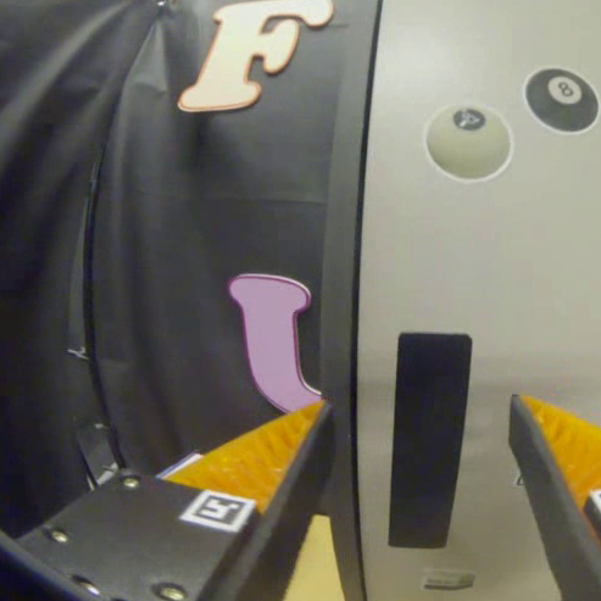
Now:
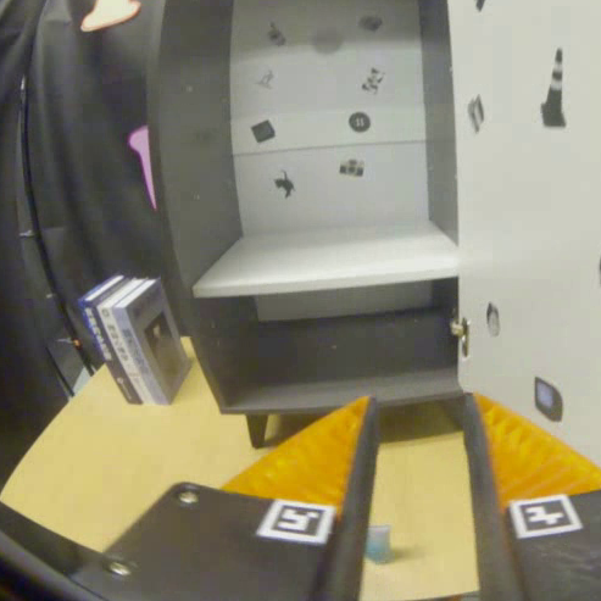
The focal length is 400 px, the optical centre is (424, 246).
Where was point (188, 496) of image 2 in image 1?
on the gripper
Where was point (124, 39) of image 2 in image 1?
[235, 135]
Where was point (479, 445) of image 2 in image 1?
on the gripper
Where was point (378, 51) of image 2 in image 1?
hidden
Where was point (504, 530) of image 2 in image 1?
on the gripper
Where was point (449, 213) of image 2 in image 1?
out of view
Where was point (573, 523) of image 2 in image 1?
on the gripper
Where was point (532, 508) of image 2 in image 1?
on the gripper
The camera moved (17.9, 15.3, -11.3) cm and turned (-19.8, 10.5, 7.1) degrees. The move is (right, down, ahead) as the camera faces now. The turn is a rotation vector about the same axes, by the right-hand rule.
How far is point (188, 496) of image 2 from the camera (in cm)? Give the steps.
In image 1: it moves with the camera, so can't triangulate
Depth by eye ≈ 6.5 cm
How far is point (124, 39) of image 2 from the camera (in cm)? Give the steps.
In image 1: (235, 135)
Lens distortion: too large to triangulate
Depth by eye ≈ 56.6 cm
